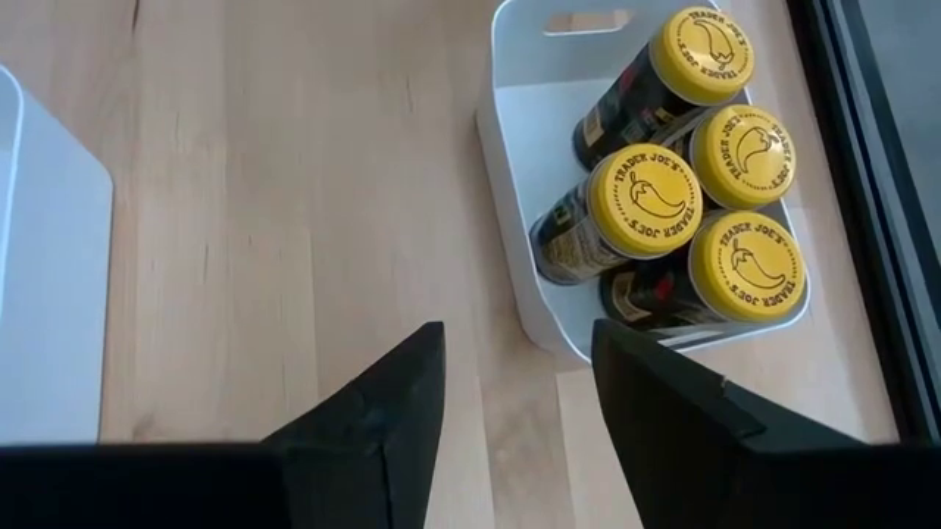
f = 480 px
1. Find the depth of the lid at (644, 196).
20 cm
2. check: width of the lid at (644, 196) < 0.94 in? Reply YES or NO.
NO
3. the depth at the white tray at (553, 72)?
32 cm
